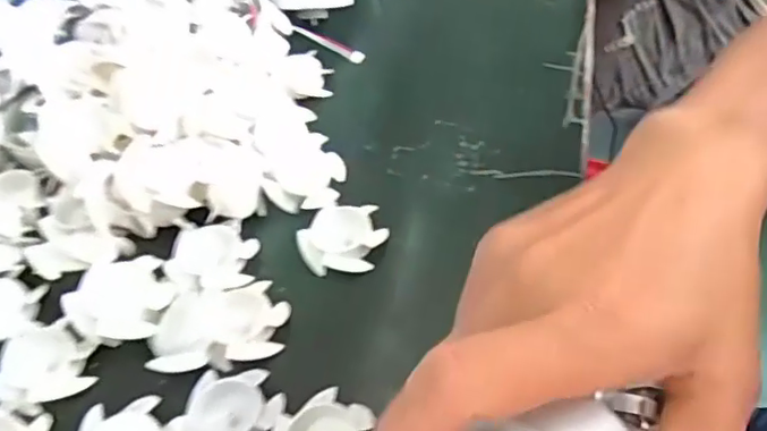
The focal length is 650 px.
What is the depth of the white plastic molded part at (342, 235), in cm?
32.5
